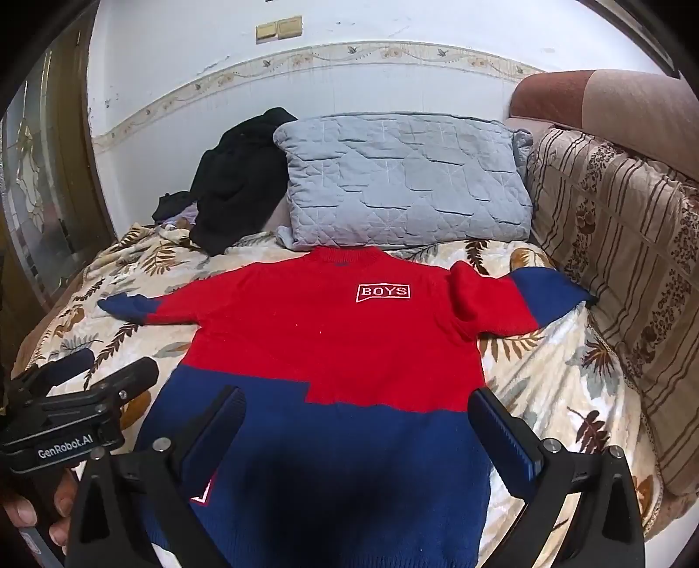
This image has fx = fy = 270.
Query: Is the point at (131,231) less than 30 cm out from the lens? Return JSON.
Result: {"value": false}
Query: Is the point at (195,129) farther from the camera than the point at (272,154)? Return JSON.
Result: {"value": true}
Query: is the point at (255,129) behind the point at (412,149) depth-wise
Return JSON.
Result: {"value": true}
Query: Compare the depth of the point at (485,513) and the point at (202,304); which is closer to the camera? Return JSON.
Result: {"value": "point at (485,513)"}
